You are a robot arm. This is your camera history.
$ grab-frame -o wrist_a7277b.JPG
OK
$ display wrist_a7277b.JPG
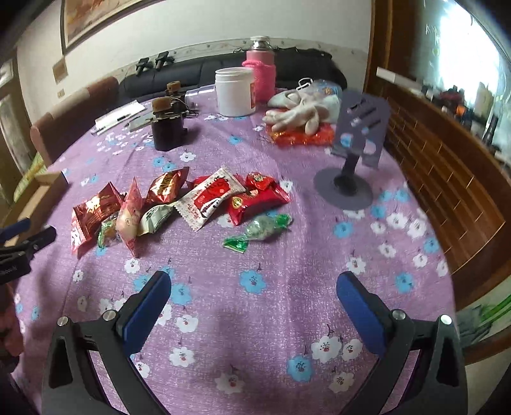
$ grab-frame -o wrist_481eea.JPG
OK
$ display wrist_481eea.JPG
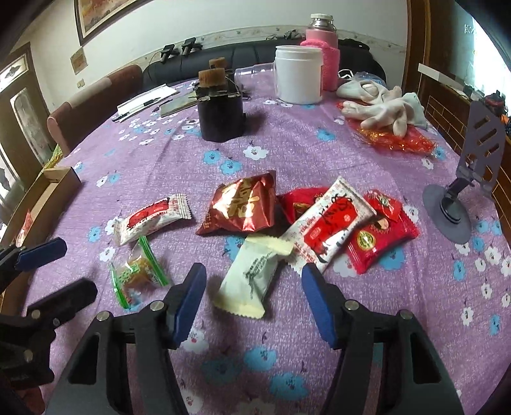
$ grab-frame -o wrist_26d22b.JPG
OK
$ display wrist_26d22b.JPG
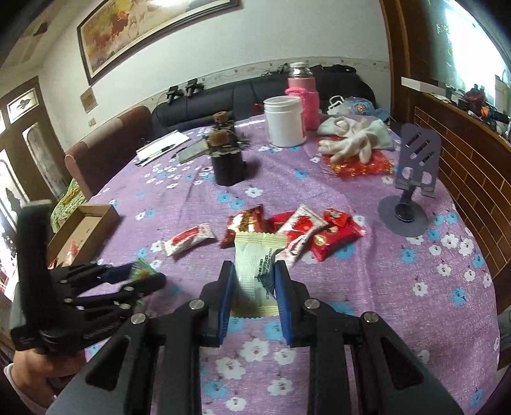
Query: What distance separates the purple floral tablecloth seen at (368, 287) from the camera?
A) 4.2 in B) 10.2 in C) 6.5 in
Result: C
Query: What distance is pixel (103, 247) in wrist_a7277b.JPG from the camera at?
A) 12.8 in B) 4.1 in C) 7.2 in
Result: C
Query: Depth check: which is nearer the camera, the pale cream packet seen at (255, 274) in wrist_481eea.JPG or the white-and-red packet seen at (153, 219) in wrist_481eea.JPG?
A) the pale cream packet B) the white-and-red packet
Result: A
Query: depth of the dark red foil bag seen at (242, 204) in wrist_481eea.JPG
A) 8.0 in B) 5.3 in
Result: B
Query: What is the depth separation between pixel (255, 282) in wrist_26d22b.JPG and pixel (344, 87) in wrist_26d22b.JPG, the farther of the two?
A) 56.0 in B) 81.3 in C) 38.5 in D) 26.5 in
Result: C
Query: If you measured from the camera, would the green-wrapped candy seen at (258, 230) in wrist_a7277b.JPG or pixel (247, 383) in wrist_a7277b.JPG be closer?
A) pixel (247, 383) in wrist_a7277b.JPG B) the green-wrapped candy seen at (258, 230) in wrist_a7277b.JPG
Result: A
